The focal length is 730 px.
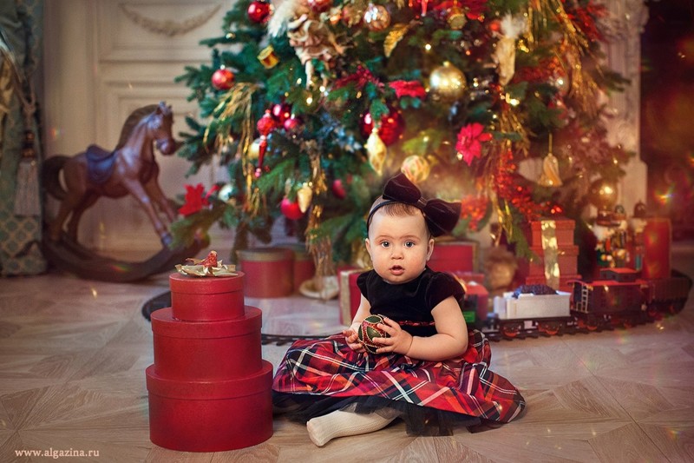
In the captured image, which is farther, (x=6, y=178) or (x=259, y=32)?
(x=6, y=178)

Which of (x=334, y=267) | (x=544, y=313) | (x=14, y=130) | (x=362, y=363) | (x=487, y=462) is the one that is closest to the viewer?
(x=487, y=462)

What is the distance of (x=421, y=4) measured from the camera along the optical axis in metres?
2.49

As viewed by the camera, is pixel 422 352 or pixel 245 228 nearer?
pixel 422 352

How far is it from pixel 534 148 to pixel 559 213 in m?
0.28

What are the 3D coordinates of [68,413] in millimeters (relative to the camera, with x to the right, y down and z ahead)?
(-606, 397, 1595)

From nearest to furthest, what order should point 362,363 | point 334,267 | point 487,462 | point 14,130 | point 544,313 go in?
point 487,462 < point 362,363 < point 544,313 < point 334,267 < point 14,130

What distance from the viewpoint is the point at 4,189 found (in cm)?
352

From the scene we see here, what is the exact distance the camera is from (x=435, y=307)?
1.51m

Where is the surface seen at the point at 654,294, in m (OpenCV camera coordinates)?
(1.06, 0.22, 2.52)

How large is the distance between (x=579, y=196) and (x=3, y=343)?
215cm

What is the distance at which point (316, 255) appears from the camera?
9.11 feet

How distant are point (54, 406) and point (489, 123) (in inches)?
64.8

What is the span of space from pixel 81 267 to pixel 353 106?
1698 millimetres

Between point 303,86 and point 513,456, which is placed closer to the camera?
point 513,456

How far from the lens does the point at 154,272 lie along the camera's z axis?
322 centimetres

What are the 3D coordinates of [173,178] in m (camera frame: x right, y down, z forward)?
(-0.95, -0.29, 4.00)

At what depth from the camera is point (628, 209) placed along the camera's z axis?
12.1 ft

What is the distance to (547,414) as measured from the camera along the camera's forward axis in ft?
5.10

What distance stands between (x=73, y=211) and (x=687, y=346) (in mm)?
2850

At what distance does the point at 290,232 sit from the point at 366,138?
728mm

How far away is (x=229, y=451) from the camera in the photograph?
1.35 meters

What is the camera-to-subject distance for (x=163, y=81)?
3938 millimetres
